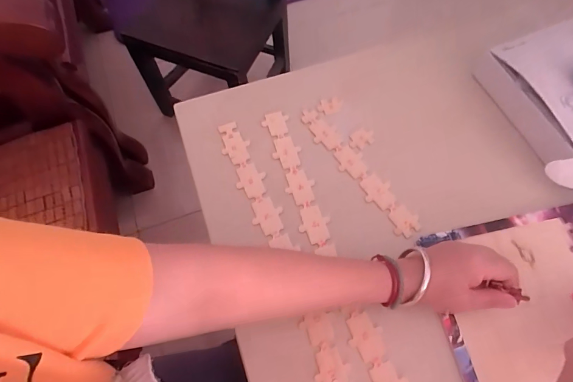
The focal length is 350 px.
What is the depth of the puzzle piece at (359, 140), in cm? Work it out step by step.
Edges: (349, 139), (373, 139)
Real size ~ 3.3 cm
Size in pixels = 373 - 349 = 24 px
Distance from the camera = focal length * real size / size in pixels = 350 * 3.3 / 24 = 48.1 cm
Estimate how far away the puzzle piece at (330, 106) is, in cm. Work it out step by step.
Edges: (317, 106), (341, 106)
Real size ~ 3.3 cm
Size in pixels = 341 - 317 = 24 px
Distance from the camera = focal length * real size / size in pixels = 350 * 3.3 / 24 = 48.1 cm
